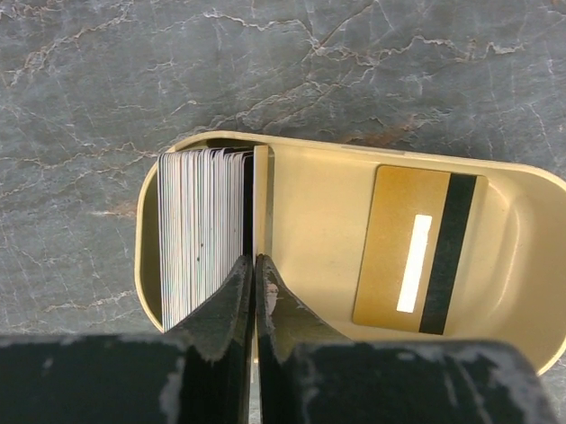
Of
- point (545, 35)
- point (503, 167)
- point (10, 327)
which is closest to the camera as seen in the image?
point (503, 167)

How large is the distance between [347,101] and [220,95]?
64mm

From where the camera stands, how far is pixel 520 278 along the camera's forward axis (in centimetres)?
19.8

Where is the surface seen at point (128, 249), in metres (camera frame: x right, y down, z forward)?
(-0.087, 0.021, 0.214)

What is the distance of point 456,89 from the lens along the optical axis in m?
0.192

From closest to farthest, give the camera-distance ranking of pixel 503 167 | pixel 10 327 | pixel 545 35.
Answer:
1. pixel 503 167
2. pixel 545 35
3. pixel 10 327

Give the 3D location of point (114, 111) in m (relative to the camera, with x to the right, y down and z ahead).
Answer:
(-0.089, -0.053, 0.199)

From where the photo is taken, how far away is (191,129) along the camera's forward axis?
0.200m

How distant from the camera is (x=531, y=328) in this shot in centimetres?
18.5

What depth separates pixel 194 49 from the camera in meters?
0.192

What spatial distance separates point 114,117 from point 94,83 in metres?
0.020

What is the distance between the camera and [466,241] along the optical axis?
0.201 metres

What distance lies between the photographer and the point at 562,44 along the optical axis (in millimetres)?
187

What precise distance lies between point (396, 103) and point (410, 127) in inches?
0.53

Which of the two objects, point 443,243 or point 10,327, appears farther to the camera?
point 10,327

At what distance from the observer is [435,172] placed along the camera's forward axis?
0.636 feet

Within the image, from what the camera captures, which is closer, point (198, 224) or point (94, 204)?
point (198, 224)

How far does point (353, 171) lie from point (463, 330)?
102mm

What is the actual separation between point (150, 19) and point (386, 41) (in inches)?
4.58

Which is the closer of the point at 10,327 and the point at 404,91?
the point at 404,91

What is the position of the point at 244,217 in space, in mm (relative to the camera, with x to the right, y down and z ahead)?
(-15, 2, 143)

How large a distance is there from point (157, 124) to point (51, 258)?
0.101 metres

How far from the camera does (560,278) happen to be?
0.584 ft
